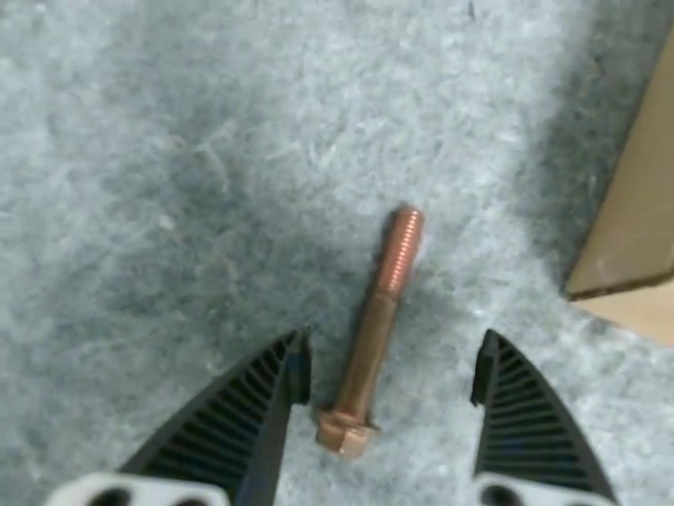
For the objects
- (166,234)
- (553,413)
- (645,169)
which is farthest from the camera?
(166,234)

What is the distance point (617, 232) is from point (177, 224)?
0.130 meters

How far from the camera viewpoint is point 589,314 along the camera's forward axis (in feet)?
0.470

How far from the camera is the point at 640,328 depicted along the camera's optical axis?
13.4cm

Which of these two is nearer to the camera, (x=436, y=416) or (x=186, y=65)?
(x=436, y=416)

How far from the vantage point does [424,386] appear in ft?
0.461

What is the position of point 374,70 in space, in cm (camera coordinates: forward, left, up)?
(16.1, -0.8, 6.2)

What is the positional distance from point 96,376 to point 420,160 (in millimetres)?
121

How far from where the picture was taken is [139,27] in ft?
0.549

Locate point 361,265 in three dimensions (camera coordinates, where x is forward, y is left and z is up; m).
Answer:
(0.148, -0.004, -0.004)

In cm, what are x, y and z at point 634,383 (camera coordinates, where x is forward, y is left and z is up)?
(13.9, -8.3, -3.8)

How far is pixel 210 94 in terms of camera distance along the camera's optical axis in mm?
161

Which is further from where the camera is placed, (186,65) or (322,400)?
(186,65)

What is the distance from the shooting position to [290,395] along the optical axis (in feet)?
0.370

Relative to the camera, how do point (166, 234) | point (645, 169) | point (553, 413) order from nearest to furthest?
point (553, 413) → point (645, 169) → point (166, 234)

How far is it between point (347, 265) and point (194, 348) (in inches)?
2.08

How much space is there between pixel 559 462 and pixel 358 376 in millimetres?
64

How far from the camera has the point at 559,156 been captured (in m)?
0.154

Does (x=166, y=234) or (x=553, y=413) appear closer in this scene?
(x=553, y=413)

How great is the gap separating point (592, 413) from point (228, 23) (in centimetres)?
17.2

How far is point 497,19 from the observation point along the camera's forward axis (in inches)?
6.46

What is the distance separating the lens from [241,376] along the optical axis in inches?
4.05
